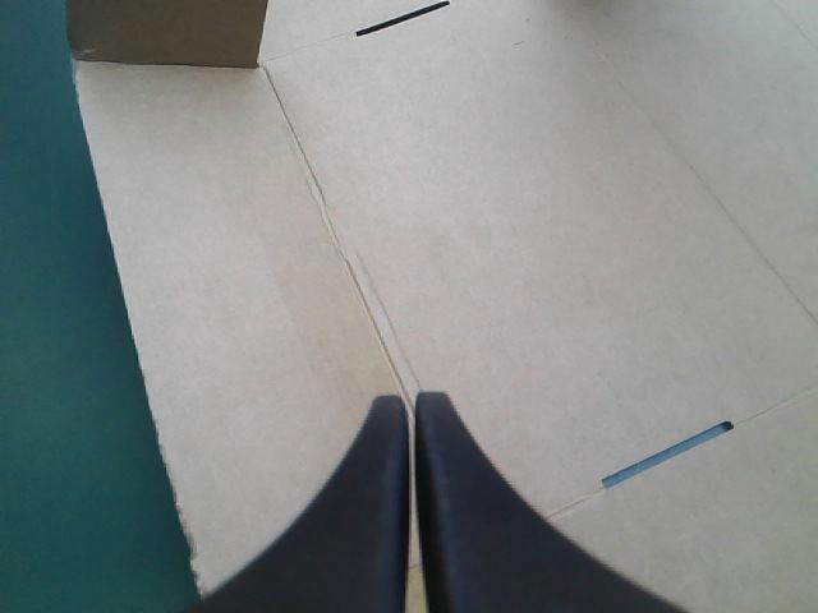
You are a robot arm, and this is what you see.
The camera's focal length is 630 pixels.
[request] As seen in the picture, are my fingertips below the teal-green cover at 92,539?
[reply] no
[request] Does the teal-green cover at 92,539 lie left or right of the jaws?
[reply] left
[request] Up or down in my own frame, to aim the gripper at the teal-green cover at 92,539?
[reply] down
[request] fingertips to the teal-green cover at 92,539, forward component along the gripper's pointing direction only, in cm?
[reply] 10.6 cm
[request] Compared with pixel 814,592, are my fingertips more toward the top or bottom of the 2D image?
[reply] top
